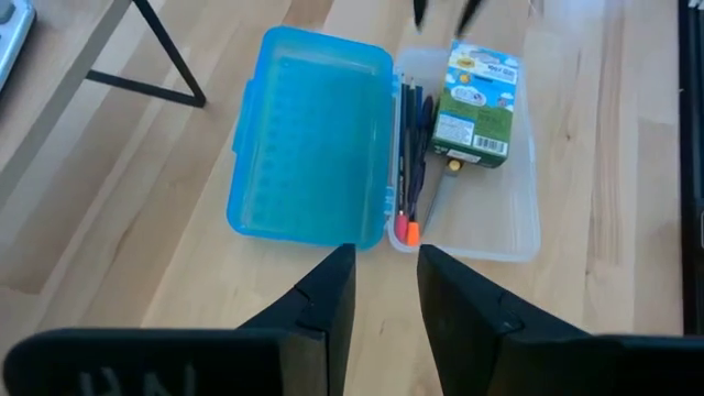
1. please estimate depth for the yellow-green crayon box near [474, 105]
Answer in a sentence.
The camera is 34.3 cm from the yellow-green crayon box near [474, 105].
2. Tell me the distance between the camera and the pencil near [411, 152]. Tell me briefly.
Somewhere near 35.6 cm.
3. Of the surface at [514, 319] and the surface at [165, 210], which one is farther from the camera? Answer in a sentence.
My answer is the surface at [165, 210].
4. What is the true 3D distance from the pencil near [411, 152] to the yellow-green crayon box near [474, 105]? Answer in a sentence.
The distance is about 7.5 cm.
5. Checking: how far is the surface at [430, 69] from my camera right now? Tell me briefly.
40.4 cm, roughly.
